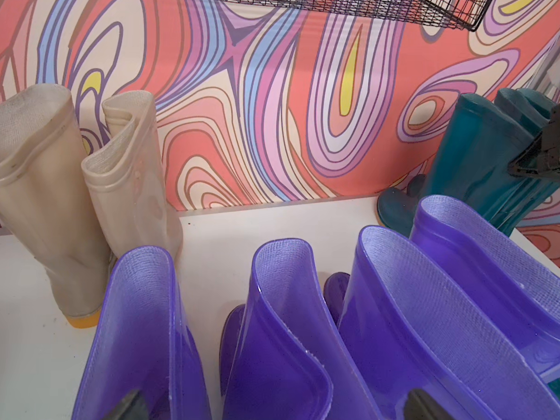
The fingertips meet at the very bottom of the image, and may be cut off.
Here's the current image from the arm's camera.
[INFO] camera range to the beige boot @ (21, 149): 11 inches.
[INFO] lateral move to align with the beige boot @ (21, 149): 9 inches left.
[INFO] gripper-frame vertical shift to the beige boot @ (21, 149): 1 inch up.
